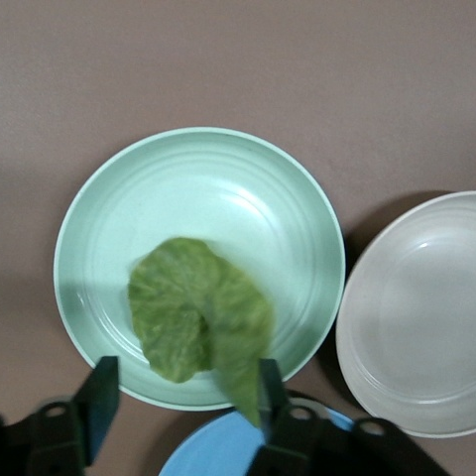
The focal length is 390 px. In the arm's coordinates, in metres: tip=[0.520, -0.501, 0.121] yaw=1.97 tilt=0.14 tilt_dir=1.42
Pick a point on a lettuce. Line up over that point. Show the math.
Lettuce: at (200, 322)
Going straight down, the gripper lands at: (179, 306)
Gap right in the picture ≈ 0.015 m
Gap up in the picture ≈ -0.012 m
Picture right, in the arm's axes = (cos(yaw), sin(yaw)) = (cos(1.97), sin(1.97)) = (-0.389, 0.921)
Picture up, in the arm's axes = (-sin(yaw), cos(yaw)) = (-0.921, -0.389)
Move = gap right × picture right + gap up × picture up = 0.015 × (-0.389, 0.921) + (-0.012) × (-0.921, -0.389) = (0.005, 0.018) m
Goal = tip + move = (0.520, -0.501) + (0.005, 0.018) = (0.525, -0.483) m
Distance to move = √(0.005² + 0.018²) = 0.019 m
Lined up before moving (within 0.02 m)? 0.019 < 0.02, so yes
